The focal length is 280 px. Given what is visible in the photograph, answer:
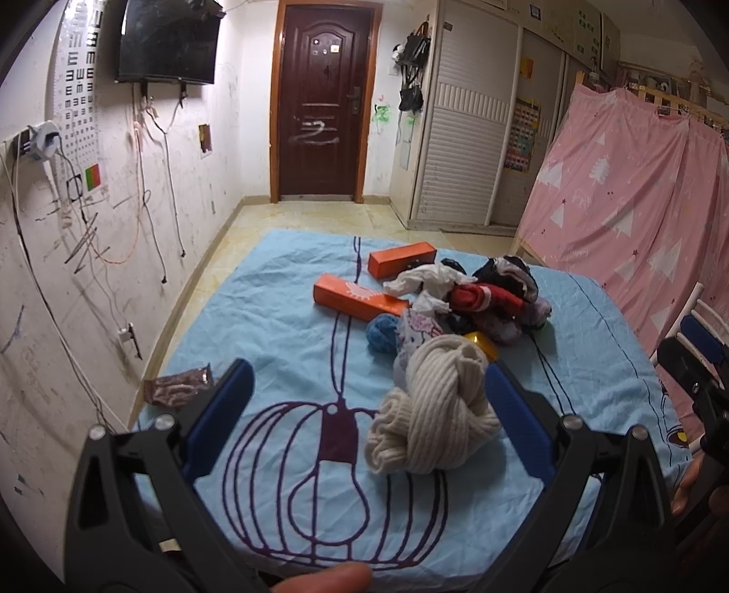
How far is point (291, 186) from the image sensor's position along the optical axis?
8.346 feet

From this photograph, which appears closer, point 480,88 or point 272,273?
point 272,273

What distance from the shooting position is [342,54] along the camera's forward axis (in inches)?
72.07

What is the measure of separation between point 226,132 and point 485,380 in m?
2.359

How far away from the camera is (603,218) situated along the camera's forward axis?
44.39 inches

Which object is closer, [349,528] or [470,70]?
[349,528]

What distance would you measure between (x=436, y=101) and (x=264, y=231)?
1.642m

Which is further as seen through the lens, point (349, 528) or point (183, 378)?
point (183, 378)

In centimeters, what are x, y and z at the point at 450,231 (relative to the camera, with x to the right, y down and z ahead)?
(72.2, -50.0, 236.3)

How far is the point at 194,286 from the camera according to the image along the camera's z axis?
141.5cm

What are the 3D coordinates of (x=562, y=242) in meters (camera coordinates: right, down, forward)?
(1.205, -0.283, 1.429)

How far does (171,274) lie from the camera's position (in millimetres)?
1132

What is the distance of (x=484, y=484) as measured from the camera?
0.470 ft

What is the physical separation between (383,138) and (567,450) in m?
2.719

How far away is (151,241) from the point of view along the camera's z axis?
937mm

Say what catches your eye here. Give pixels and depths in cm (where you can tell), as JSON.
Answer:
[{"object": "crumpled white wrapper", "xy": [423, 278], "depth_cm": 25.9}, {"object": "blue bed sheet", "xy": [282, 319], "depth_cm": 25.6}, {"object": "printed packet", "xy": [419, 326], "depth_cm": 21.5}, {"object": "yellow cup", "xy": [483, 345]}, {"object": "brown foil wrapper", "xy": [175, 388], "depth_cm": 16.5}]

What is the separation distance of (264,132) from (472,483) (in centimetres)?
271.7

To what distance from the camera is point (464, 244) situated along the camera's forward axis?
86.34 inches
